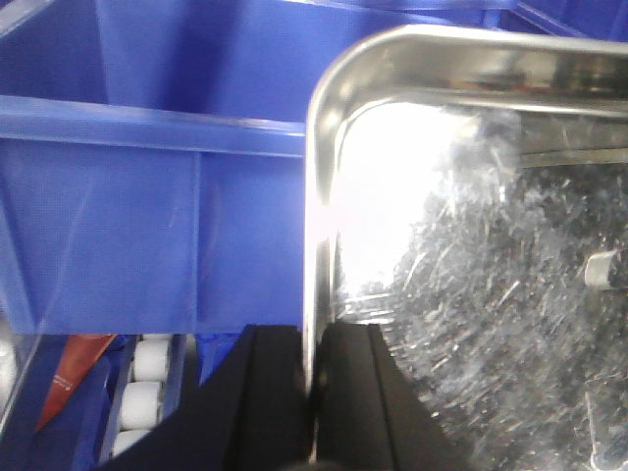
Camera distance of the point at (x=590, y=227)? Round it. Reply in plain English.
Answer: Along the camera's viewing axis, the point at (x=590, y=227) is 0.17 m out.
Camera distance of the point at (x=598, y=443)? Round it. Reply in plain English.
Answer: Along the camera's viewing axis, the point at (x=598, y=443) is 0.19 m out.
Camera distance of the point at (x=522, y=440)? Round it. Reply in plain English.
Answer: Along the camera's viewing axis, the point at (x=522, y=440) is 0.18 m out.
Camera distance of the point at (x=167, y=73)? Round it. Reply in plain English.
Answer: Along the camera's viewing axis, the point at (x=167, y=73) is 0.56 m out.
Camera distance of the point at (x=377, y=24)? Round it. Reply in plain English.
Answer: Along the camera's viewing axis, the point at (x=377, y=24) is 0.58 m out.
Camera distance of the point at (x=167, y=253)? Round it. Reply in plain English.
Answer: Along the camera's viewing axis, the point at (x=167, y=253) is 0.30 m out.
